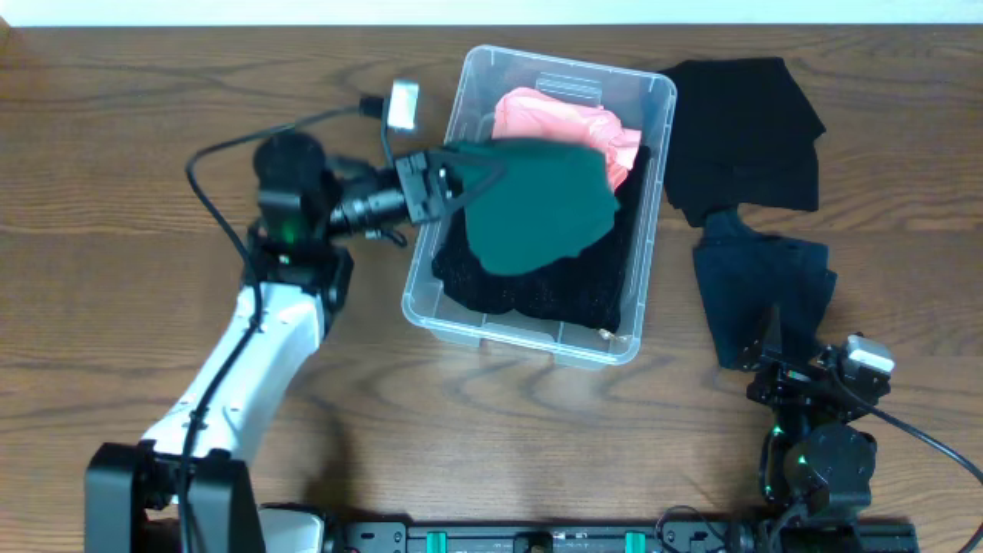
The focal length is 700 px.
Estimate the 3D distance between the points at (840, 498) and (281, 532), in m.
0.464
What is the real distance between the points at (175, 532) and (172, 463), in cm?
5.4
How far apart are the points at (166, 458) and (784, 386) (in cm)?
55.3
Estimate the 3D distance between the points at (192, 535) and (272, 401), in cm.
12.2
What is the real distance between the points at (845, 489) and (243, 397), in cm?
47.5
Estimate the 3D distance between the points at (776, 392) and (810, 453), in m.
0.126
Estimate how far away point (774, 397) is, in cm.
71.6
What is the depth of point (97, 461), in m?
0.422
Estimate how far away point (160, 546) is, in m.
0.445
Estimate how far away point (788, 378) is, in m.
0.682
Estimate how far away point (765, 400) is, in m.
0.728
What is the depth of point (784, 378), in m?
0.681
